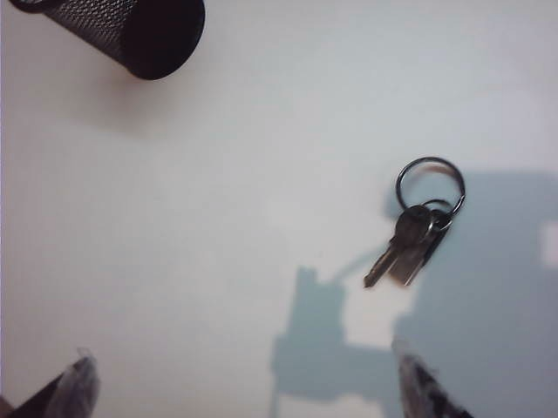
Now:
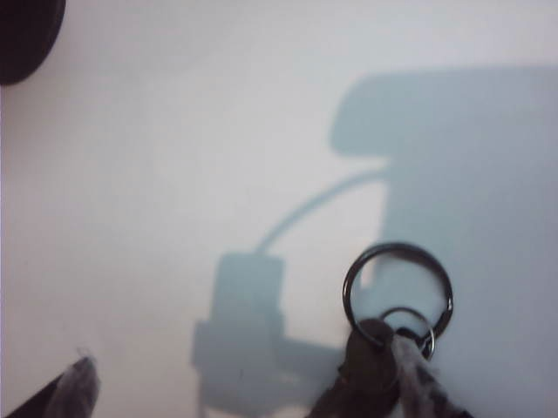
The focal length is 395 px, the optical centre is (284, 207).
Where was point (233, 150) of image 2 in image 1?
[321, 112]
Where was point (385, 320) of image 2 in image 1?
[424, 205]
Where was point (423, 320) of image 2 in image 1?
[448, 205]
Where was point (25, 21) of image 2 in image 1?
[180, 33]
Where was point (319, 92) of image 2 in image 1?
[381, 74]
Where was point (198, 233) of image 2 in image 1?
[294, 166]
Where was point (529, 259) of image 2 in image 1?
[514, 163]
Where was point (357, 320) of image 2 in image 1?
[405, 211]
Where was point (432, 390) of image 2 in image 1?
on the gripper
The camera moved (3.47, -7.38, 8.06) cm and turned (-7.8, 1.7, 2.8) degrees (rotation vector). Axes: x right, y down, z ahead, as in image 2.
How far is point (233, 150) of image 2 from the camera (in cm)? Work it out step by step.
In image 1: (321, 112)
Lens distortion: small
With the camera's turn undone = (321, 112) rotated by (7.8, -1.7, -2.8) degrees = (304, 52)
Parallax in y = 52 - 150 = -98 px
Pixels from centre = 52 - 207 = -155 px
Depth = (focal length * move down - pixels from centre * move ahead) / parallax = (395 * (-7.38) - (-155) * 8.06) / (-98) = (-2915.1 - (-1249.3)) / (-98) = -1665.8 / (-98) = 17.0 cm
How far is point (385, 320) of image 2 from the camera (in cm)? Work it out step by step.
In image 1: (424, 205)
Lens distortion: small
With the camera's turn undone = (424, 205) rotated by (7.8, -1.7, -2.8) degrees = (411, 145)
Parallax in y = 145 - 320 = -175 px
Pixels from centre = 145 - 207 = -62 px
Depth = (focal length * move down - pixels from centre * move ahead) / parallax = (395 * (-7.38) - (-62) * 8.06) / (-175) = (-2915.1 - (-499.72)) / (-175) = -2415.38 / (-175) = 13.8 cm
